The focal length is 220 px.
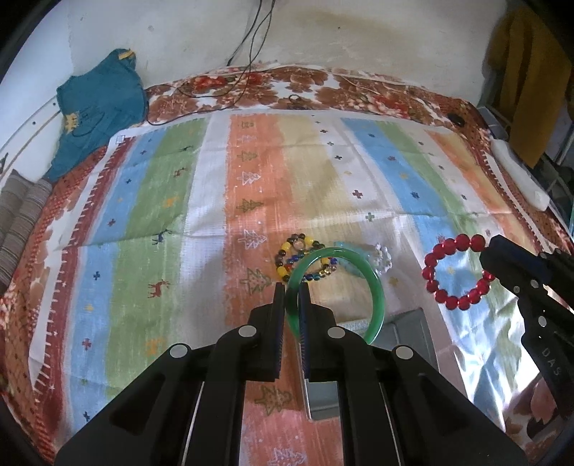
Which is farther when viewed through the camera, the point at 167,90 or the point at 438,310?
the point at 167,90

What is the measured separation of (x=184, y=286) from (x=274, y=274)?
12.3 cm

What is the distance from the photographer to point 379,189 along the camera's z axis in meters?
0.393

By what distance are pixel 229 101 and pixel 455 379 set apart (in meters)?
0.847

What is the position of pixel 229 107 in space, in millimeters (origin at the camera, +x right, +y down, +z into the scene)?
(-188, -396, 572)

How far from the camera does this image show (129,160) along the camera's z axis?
417mm

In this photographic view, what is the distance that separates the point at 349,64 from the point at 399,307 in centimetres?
93.6

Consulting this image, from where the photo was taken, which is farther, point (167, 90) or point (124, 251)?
point (167, 90)

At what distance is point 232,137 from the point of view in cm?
45.9

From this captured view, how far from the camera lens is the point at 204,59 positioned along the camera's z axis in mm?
619

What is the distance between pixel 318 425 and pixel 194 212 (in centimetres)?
34.6

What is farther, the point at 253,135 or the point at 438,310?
the point at 253,135

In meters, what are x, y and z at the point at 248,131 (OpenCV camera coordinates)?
(-0.103, -0.251, 0.480)

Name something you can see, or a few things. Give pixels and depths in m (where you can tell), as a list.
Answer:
- striped cloth (215, 201): 0.350 m
- green bangle (377, 287)
- multicoloured bead bracelet (283, 258)
- shiny metal tray (413, 323): 0.207 m
- teal garment (97, 108)

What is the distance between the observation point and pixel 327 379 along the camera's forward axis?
0.063 metres

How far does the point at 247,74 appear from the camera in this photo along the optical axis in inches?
26.50

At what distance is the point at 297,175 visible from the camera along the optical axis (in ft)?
1.314

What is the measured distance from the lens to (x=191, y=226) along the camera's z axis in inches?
12.39
